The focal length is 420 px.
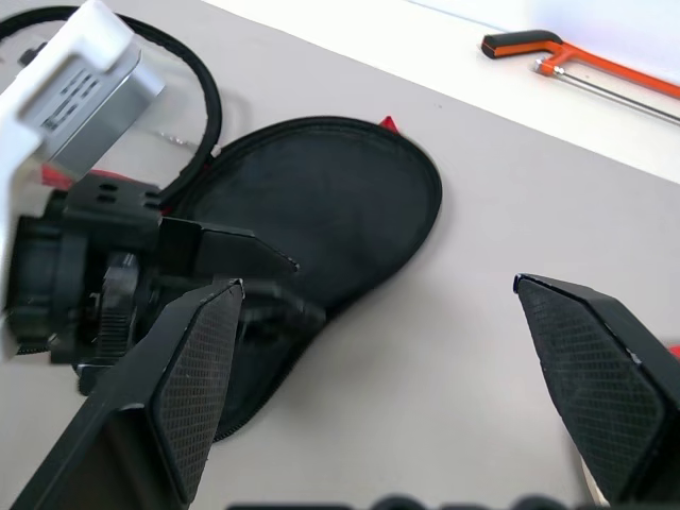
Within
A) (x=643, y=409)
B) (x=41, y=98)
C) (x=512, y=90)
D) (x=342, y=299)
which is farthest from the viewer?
(x=512, y=90)

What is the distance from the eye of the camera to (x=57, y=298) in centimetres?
12.1

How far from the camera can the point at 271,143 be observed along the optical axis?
31.7 centimetres

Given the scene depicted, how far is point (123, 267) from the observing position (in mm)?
130

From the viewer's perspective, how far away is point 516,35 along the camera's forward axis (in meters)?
0.461

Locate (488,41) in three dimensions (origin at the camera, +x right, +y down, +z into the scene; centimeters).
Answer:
(16.6, -22.9, 44.8)

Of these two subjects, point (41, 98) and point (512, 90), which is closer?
point (41, 98)

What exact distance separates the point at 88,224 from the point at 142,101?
0.041m

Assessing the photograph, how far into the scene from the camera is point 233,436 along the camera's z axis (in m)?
0.191

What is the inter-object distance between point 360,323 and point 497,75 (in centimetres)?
33.2

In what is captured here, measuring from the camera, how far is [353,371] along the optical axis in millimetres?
214

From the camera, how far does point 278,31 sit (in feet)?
1.469

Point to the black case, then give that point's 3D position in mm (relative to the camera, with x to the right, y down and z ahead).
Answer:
[320,203], at (-9, -34, 284)

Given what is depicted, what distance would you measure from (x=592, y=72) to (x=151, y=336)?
527mm

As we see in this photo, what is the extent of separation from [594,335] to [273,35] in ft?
1.490

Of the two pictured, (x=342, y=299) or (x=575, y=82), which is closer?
(x=342, y=299)

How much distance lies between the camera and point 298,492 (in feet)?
0.586

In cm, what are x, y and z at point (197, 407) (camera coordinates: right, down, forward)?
(-2.4, 2.7, 7.3)
